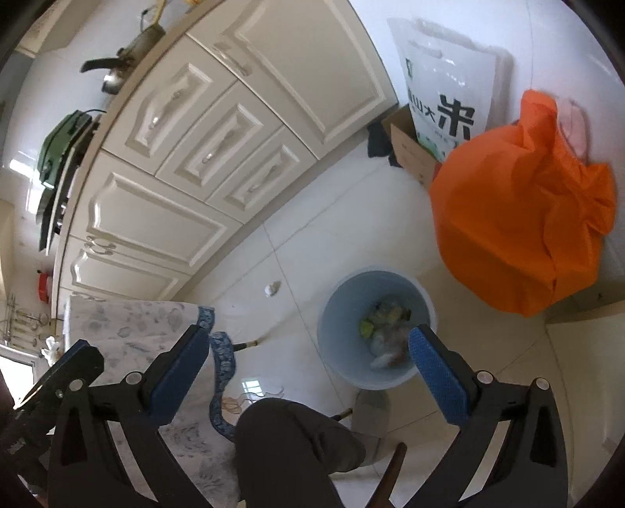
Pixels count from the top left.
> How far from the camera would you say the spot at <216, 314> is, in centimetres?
107.6 centimetres
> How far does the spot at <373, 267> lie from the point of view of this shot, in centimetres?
47.1 centimetres
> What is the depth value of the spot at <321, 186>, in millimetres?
966 millimetres
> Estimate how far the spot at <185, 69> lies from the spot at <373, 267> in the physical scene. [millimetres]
687 millimetres
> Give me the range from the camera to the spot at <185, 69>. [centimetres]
43.0 centimetres
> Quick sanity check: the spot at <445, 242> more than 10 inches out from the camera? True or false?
true
